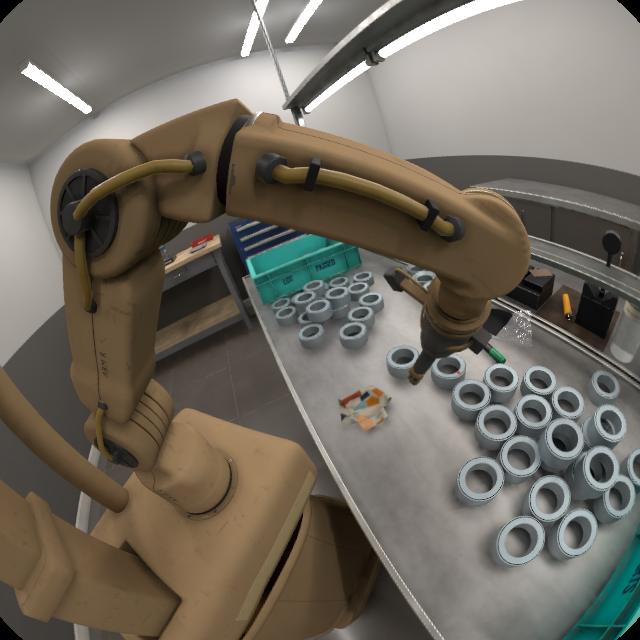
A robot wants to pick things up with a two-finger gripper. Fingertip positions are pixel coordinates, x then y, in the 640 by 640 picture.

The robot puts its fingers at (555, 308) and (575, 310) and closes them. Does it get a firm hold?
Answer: Yes

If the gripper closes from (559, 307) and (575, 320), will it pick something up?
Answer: No

